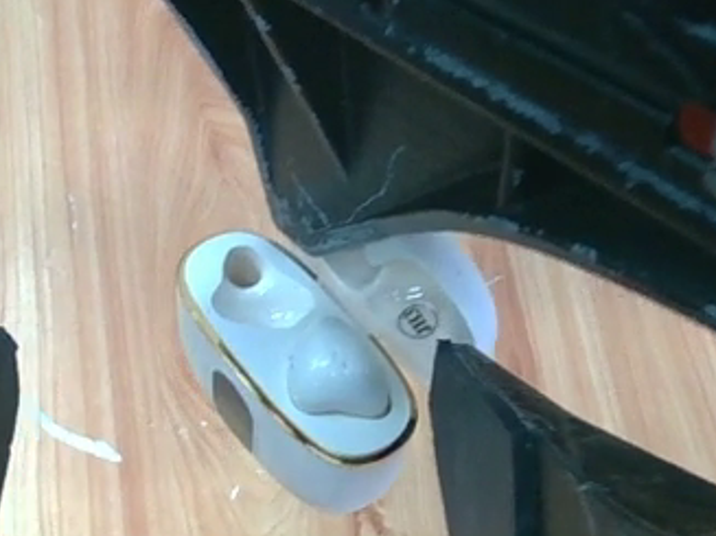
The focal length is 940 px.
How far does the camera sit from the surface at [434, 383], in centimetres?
14.9 cm
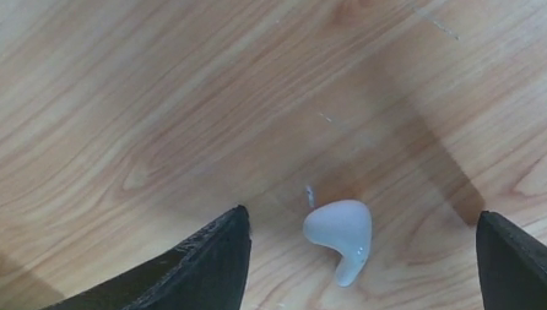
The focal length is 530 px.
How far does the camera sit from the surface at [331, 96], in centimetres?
13.4 cm
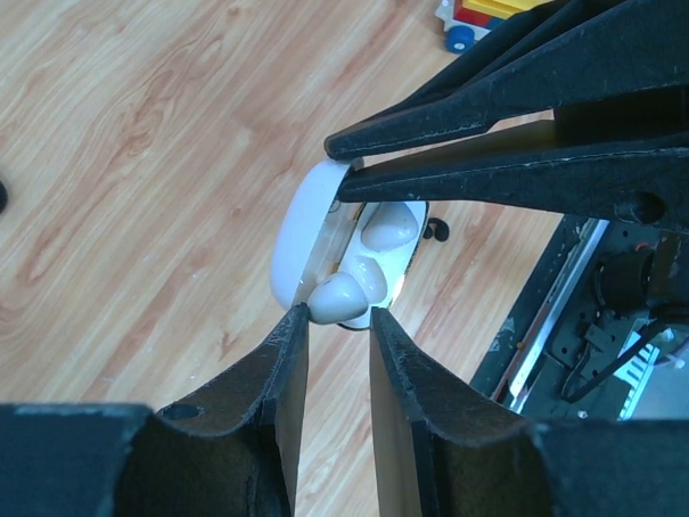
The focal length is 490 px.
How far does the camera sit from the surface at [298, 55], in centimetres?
44.9 cm
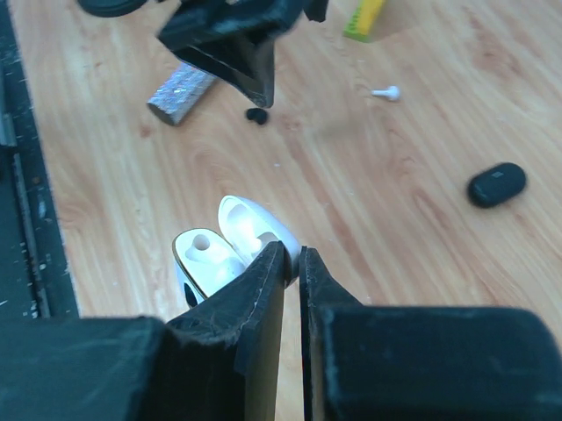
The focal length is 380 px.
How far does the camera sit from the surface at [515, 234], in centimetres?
37.2 cm
